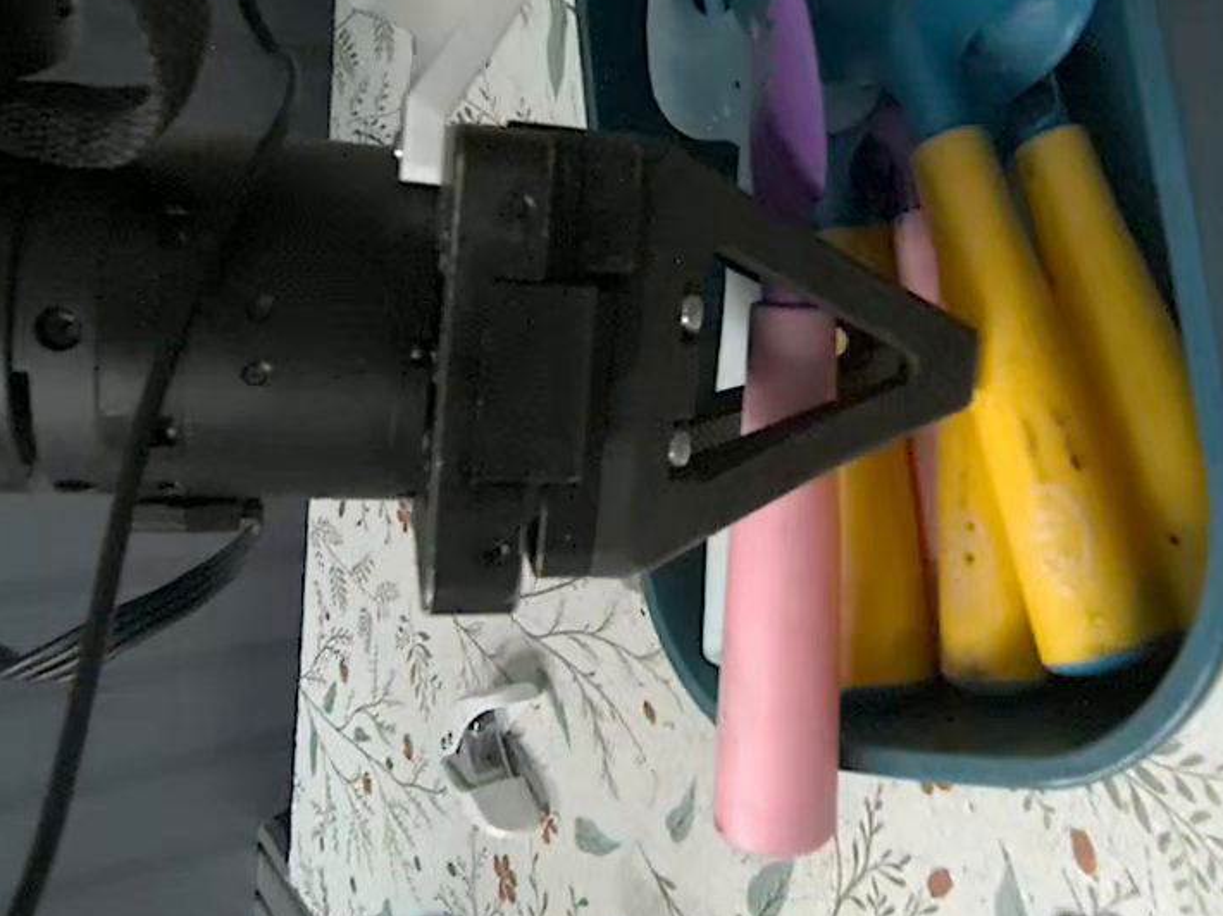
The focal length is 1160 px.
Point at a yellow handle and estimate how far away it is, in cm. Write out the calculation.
Position in the image: (1092, 591)
Edges: (942, 134), (1113, 658)
Span in pixels = √((1113 − 942)² + (658 − 134)²) = 551 px
Real span ≈ 10.4 cm
Distance from the camera = focal length × real span ÷ span in pixels = 1160 × 10.4 ÷ 551 = 21.9 cm
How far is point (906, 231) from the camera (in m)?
0.254
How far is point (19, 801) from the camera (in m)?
0.622
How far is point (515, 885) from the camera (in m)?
0.477
